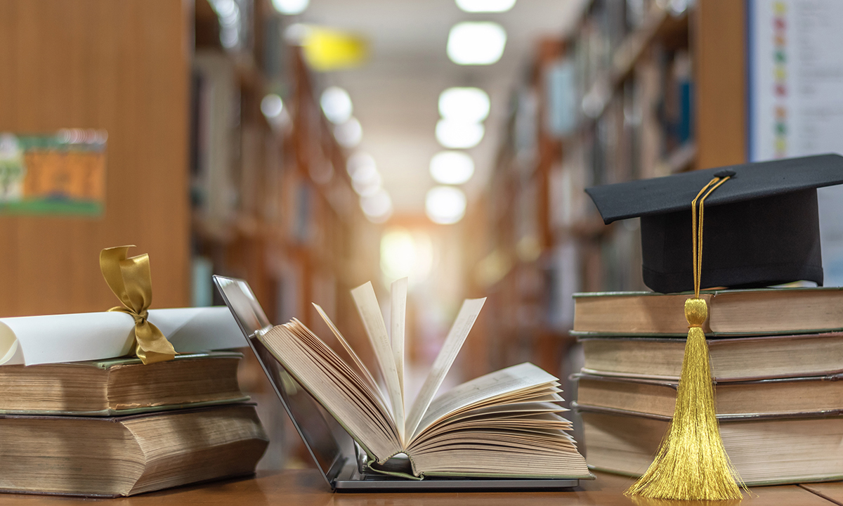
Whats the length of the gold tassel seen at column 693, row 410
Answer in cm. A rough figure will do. About 27 centimeters.
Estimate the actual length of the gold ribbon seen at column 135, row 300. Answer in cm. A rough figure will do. About 11 centimeters.
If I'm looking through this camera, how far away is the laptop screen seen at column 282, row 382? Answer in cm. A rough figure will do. About 93 centimeters.
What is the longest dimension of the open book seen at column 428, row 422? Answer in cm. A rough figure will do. About 30 centimeters.
